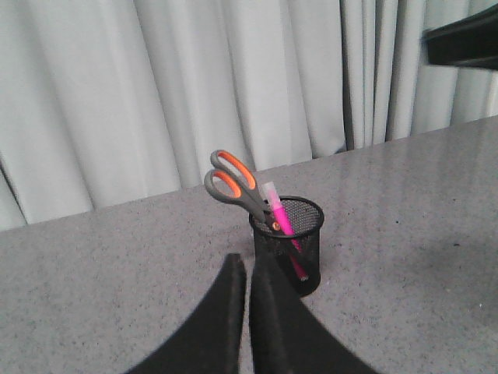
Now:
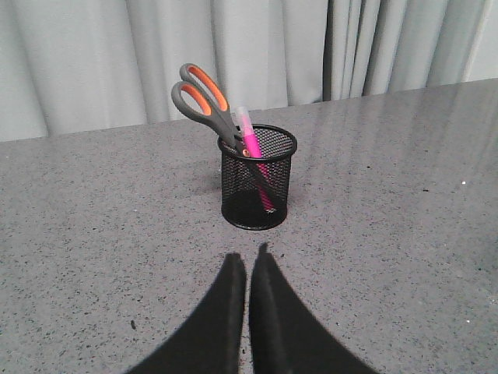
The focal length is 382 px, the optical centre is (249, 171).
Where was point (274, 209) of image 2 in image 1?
[307, 277]
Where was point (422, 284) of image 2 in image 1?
[459, 350]
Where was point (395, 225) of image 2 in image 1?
[428, 286]
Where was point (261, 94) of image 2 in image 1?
[286, 151]
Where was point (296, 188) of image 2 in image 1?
[327, 250]
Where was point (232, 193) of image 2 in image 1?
hidden
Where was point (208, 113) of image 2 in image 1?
[239, 194]
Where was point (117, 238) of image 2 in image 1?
[162, 314]
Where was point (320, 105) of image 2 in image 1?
[344, 156]
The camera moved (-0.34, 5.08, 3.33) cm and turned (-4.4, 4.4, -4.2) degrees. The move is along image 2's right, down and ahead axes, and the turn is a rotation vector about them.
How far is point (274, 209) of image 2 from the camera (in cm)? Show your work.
Match in image 1: (307, 277)
Lens distortion: small
Without the rotation = (307, 277) rotated by (4.4, -4.4, 4.2) degrees = (270, 248)
Disparity in y = 248 - 209 = 39 px
Pixels from centre = 248 - 171 = 77 px
Depth = (focal length * move down - pixels from centre * move ahead) / disparity = (382 * 5.08 - 77 * 3.33) / 39 = (1940.56 - 256.41) / 39 = 1684.15 / 39 = 43.2 cm
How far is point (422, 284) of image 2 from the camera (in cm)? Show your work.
Match in image 1: (459, 350)
Lens distortion: small
Without the rotation = (459, 350) rotated by (4.4, -4.4, 4.2) degrees = (405, 322)
Disparity in y = 322 - 284 = 38 px
Pixels from centre = 322 - 171 = 151 px
Depth = (focal length * move down - pixels from centre * move ahead) / disparity = (382 * 5.08 - 151 * 3.33) / 38 = (1940.56 - 502.83) / 38 = 1437.73 / 38 = 37.8 cm
